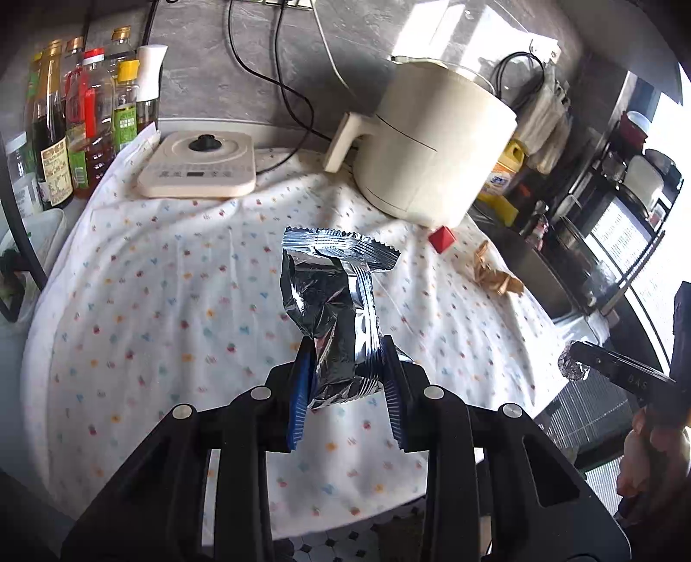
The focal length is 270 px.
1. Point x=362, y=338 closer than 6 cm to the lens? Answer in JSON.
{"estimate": false}
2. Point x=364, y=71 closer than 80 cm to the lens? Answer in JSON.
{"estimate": true}
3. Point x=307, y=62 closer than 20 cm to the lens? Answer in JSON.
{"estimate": false}
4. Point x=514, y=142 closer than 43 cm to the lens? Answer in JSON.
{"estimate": false}
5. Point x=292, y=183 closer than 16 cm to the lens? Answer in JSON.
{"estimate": false}
